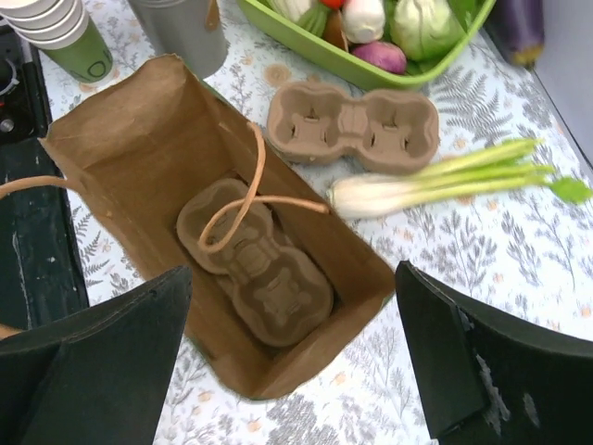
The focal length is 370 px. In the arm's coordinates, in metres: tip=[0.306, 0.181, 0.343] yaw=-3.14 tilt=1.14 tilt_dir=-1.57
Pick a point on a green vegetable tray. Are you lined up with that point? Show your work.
Green vegetable tray: at (313, 48)
Where the gripper would land if lowered vertically: (293, 307)
Error right in the picture ~ 0.025 m
Error up in the picture ~ 0.341 m
Picture right, in the arm's axes = (cos(yaw), sin(yaw)) = (cos(-3.14), sin(-3.14)) = (-1.000, -0.002)
Picture up, in the arm's axes = (-sin(yaw), cos(yaw)) = (0.002, -1.000)
Move = error right * picture right + error up * picture up = 0.025 * (-1.000, -0.002) + 0.341 * (0.002, -1.000) = (-0.024, -0.341) m
New position = tip + move = (0.306, 0.181) + (-0.024, -0.341) = (0.282, -0.160) m
Length of the move = sqrt((-0.024)**2 + (-0.341)**2) = 0.342 m
Lined up (within 0.02 m)? 0.342 >= 0.02, so no
